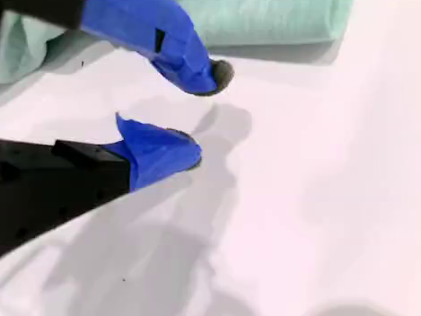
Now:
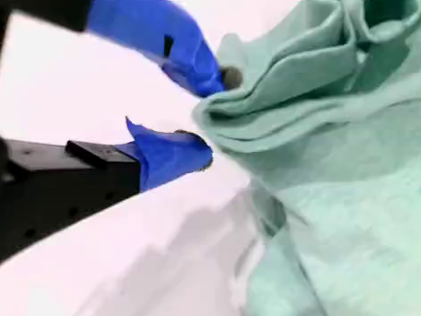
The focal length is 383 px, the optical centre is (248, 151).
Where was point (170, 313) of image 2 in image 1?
out of view
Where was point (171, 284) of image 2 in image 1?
out of view
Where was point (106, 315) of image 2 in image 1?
out of view
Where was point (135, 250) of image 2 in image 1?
out of view
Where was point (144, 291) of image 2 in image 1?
out of view
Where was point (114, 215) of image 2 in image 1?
out of view
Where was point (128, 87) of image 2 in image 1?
out of view
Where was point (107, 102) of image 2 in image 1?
out of view
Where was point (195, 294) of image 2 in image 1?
out of view
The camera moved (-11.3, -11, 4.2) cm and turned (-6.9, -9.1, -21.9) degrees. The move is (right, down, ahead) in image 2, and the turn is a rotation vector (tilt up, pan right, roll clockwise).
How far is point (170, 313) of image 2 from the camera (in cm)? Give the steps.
Same point in image 1: out of view, so can't triangulate
Depth ≈ 21.0 cm
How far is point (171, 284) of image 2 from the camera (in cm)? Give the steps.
Same point in image 1: out of view, so can't triangulate
Depth ≈ 21.4 cm
